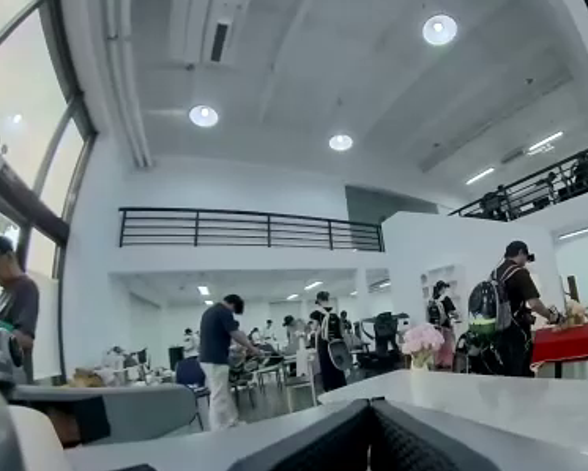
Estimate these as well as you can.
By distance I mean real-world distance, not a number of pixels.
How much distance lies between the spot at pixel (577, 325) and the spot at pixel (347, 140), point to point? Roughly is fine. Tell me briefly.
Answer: Best guess: 5.1 m.
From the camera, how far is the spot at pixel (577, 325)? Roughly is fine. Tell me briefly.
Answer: It's roughly 0.9 m from the lens.
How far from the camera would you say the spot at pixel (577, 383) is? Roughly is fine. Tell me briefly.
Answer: Looks like 0.3 m.
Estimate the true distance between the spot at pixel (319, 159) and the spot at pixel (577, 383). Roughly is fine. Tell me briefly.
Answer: Just about 6.4 m.
